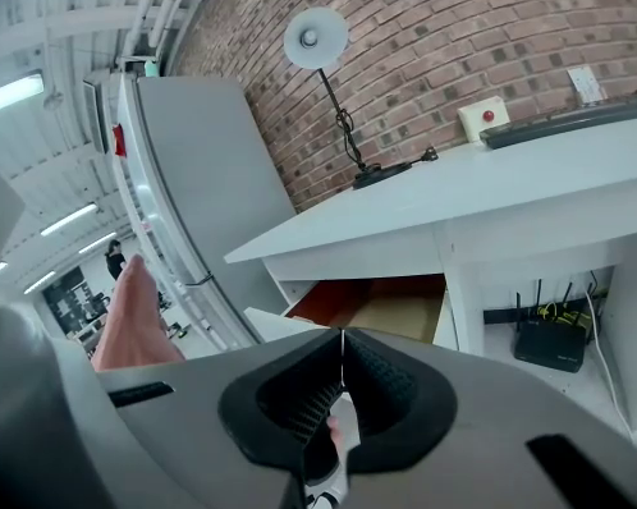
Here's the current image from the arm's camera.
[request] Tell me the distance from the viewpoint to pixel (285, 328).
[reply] 26.6 centimeters
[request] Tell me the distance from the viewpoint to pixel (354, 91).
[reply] 54.3 centimeters
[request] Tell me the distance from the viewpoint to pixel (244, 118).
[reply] 76.0 centimeters
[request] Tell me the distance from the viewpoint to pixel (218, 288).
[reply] 63.8 centimeters
